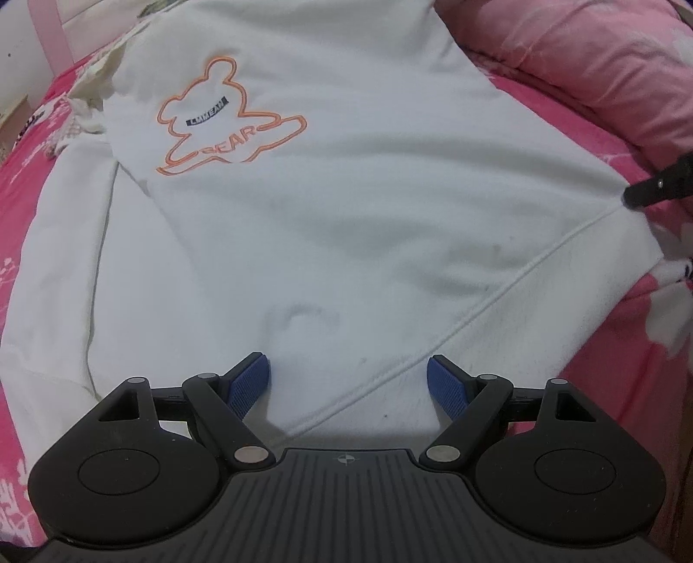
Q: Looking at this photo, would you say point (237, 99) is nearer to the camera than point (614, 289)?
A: no
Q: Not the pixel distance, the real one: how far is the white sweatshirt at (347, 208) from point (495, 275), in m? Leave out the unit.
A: 0.093
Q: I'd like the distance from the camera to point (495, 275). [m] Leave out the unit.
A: 0.166
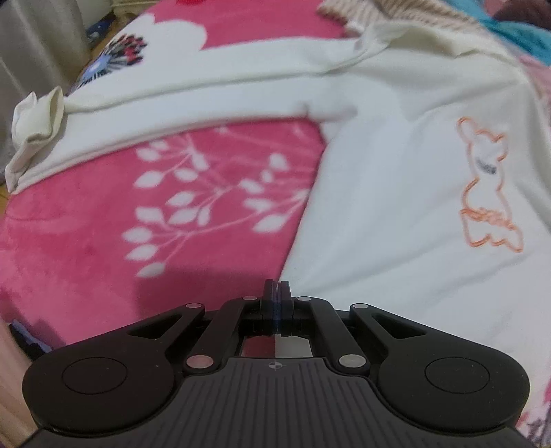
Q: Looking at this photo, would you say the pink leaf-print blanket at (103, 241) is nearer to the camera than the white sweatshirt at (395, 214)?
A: yes
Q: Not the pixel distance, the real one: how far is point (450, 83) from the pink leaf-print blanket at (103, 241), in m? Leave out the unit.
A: 0.401
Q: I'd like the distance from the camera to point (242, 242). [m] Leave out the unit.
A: 0.174
